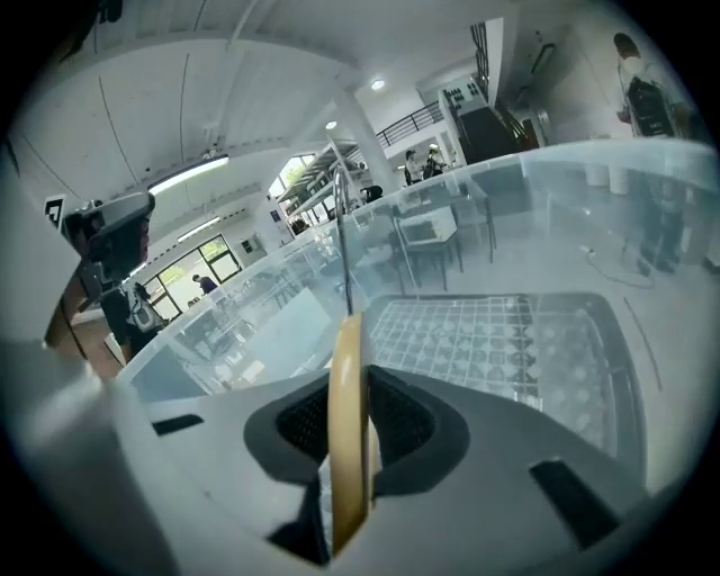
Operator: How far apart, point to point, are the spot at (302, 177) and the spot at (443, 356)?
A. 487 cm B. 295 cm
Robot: B. 295 cm
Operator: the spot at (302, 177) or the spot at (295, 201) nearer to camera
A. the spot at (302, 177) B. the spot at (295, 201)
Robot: A. the spot at (302, 177)
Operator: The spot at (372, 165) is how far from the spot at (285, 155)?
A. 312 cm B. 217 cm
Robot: B. 217 cm
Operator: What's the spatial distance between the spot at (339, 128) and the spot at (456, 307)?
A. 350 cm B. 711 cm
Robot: B. 711 cm
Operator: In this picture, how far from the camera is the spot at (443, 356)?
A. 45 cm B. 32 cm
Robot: B. 32 cm
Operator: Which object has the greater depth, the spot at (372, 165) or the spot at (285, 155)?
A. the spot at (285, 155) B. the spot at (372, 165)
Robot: A. the spot at (285, 155)
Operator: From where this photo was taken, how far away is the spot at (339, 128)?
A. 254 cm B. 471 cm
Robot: B. 471 cm
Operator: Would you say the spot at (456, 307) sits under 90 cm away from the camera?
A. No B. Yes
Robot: B. Yes
